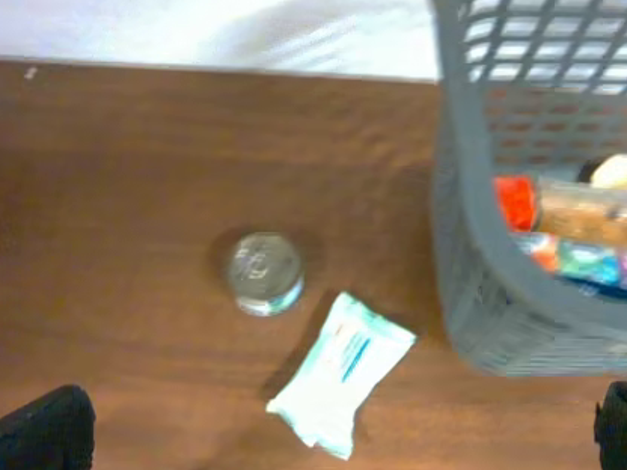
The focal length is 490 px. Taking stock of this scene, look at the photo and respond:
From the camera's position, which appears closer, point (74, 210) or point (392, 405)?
point (392, 405)

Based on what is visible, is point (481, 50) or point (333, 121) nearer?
point (481, 50)

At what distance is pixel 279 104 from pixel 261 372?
34.2 cm

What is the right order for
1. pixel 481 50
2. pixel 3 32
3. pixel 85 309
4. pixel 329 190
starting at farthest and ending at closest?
pixel 3 32 → pixel 329 190 → pixel 85 309 → pixel 481 50

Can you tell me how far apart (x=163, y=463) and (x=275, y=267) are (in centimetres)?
19.8

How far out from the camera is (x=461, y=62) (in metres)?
0.27

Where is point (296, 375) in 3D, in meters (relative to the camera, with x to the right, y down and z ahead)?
(-0.015, 0.129, 0.451)

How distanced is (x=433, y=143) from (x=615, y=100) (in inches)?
8.29

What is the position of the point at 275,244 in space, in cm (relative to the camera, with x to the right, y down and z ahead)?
(-3.7, 1.0, 49.9)

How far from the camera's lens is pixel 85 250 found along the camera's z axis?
544 mm

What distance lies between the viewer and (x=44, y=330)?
50.2cm

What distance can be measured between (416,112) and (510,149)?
0.516 feet

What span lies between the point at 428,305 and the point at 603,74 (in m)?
0.27

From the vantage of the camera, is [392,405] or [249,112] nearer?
[392,405]

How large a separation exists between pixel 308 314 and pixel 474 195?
0.969ft

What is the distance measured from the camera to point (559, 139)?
19.26 inches

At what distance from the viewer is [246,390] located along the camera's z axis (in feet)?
1.52

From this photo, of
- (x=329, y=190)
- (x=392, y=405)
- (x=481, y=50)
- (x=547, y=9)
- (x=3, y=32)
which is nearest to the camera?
(x=547, y=9)

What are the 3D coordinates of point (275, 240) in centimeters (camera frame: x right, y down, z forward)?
(-3.7, 0.5, 50.1)

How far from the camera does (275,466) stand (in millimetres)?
430

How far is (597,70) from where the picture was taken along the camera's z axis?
1.370 ft

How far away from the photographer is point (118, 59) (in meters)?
0.68

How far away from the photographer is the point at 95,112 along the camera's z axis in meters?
0.64
